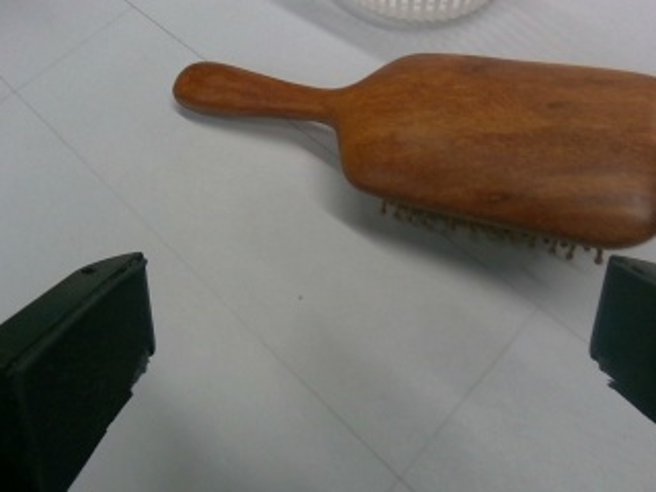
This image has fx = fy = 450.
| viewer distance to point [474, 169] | 6.7 inches |
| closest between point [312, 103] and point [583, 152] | point [583, 152] |
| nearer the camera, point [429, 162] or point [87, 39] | point [429, 162] |
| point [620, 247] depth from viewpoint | 6.1 inches |
